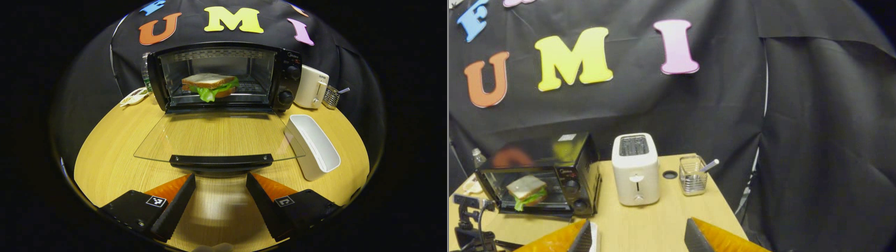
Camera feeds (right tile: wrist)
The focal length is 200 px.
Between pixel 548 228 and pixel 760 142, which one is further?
pixel 760 142

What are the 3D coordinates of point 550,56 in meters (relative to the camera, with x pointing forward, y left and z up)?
(0.685, 0.521, 0.380)

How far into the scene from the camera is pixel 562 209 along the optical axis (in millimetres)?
410

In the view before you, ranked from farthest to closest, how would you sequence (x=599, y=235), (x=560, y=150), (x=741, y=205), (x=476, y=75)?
(x=741, y=205) → (x=476, y=75) → (x=560, y=150) → (x=599, y=235)

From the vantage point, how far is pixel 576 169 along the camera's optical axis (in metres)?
0.38

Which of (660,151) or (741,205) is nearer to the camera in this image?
(660,151)

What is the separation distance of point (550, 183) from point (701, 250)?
21.87 inches

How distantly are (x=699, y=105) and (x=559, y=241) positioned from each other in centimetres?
82.5

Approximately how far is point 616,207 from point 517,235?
0.31 m

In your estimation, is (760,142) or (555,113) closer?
(555,113)

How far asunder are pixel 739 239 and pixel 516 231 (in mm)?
575

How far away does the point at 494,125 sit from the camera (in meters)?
0.67

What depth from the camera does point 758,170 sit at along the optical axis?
98.0 centimetres

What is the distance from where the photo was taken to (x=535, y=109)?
722mm

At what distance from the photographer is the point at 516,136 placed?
718 mm

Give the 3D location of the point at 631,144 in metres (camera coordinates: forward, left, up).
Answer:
(0.544, 0.118, -0.061)

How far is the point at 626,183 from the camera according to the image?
0.46m

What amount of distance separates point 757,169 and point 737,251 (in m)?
1.03

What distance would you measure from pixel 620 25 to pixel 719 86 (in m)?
0.54

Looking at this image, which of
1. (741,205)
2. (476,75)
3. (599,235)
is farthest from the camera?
(741,205)

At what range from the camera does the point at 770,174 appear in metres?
0.89

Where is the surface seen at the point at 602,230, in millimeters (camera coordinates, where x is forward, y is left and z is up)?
(389, 165, -295)

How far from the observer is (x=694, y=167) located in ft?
1.91
